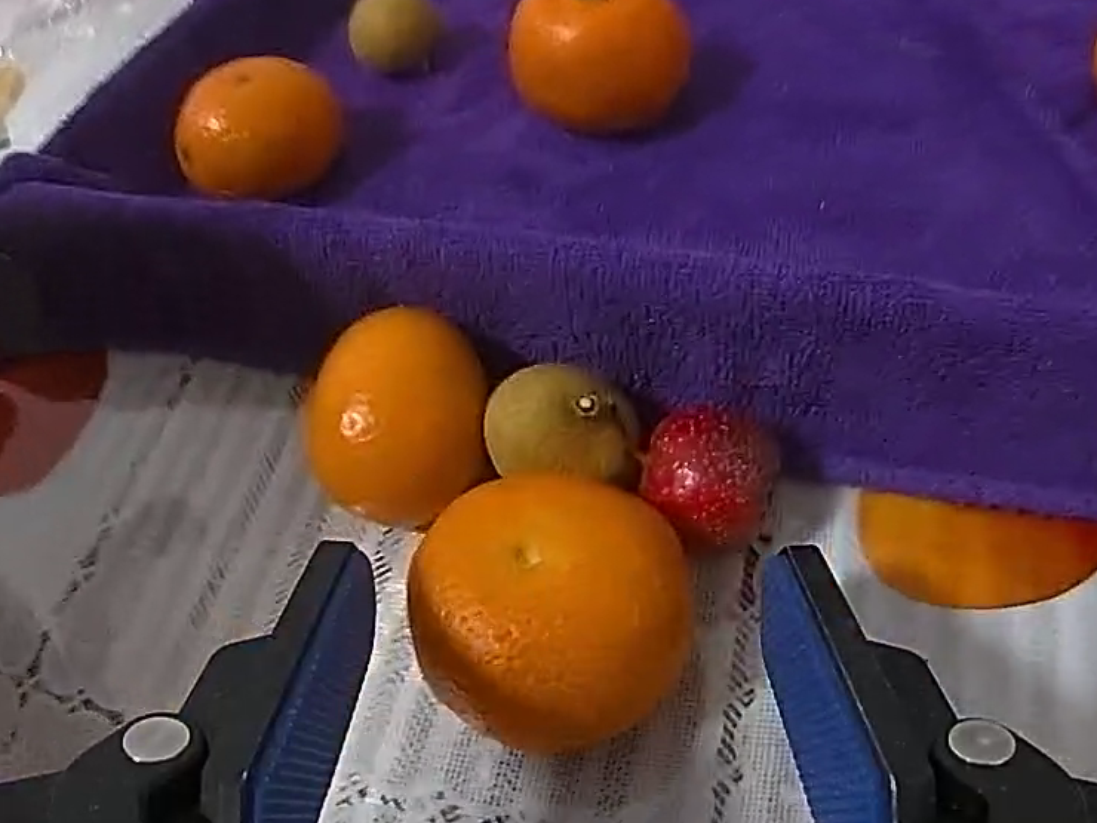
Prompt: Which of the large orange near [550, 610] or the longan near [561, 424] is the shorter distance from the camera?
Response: large orange

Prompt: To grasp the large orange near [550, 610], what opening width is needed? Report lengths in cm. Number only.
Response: 3.8

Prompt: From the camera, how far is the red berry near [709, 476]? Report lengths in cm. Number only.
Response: 13.1

